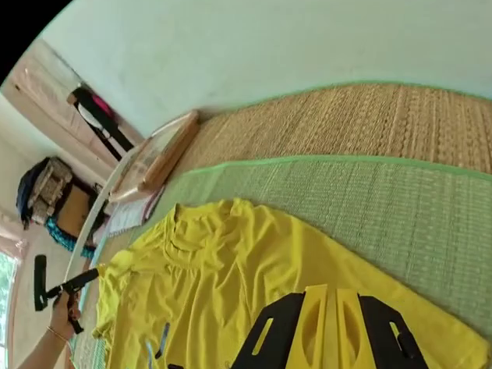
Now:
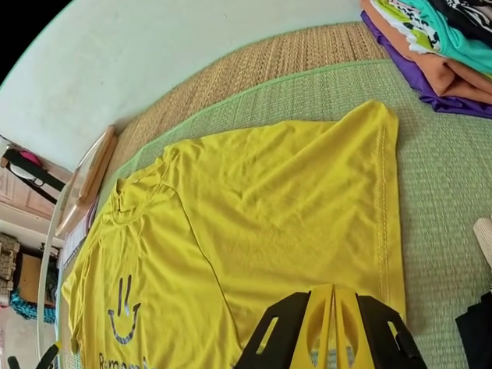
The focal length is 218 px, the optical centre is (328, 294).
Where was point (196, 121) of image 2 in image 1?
[296, 165]
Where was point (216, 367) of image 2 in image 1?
out of view
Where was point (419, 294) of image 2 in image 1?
out of view
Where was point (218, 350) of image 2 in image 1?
out of view
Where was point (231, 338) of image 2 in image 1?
out of view
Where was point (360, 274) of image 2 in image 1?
out of view
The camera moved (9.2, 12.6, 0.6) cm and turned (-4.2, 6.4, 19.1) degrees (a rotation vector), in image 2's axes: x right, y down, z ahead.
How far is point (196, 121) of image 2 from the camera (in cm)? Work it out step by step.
Match in image 1: (296, 165)
Lens distortion: too large to triangulate
Estimated depth ≈ 28.6 cm
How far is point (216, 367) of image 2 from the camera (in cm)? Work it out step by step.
Match in image 1: out of view, so can't triangulate
Estimated depth ≈ 21.5 cm
